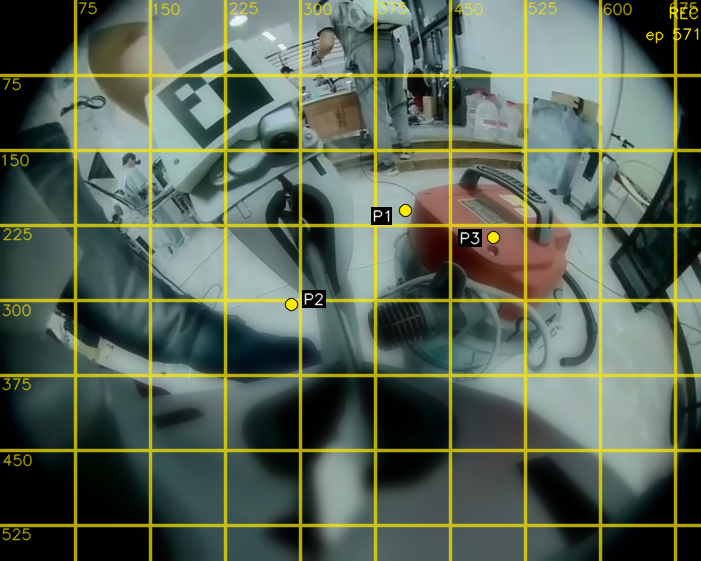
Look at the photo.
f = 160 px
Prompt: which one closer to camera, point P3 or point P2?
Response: point P3

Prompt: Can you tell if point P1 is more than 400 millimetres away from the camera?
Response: yes

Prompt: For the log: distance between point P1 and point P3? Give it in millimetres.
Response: 908

